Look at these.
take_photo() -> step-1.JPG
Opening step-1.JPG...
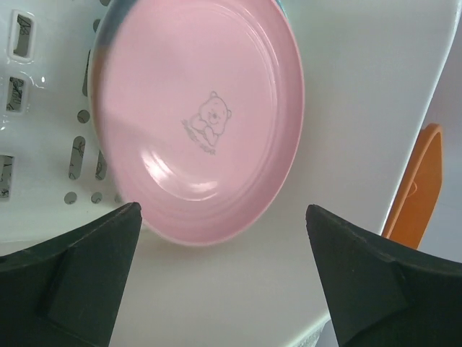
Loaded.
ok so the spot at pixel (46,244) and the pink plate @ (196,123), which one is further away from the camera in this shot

The pink plate @ (196,123)

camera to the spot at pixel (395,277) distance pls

About 0.071 metres

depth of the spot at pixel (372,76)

About 0.264 metres

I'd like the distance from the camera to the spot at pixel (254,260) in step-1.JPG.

About 0.263 metres

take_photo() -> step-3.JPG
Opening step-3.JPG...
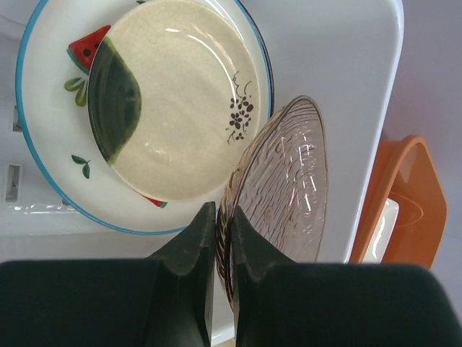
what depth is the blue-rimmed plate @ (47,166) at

About 0.170 metres

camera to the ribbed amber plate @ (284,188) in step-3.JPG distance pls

About 0.196 metres

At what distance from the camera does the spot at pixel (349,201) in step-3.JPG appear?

About 0.279 metres

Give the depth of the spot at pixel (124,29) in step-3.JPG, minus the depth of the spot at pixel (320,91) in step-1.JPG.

-0.116 metres

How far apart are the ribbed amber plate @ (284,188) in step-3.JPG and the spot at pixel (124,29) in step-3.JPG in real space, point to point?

About 0.148 metres

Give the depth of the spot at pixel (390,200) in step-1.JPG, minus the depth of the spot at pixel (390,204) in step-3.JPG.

-0.280 metres

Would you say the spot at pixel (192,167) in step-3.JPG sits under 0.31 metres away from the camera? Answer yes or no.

Yes

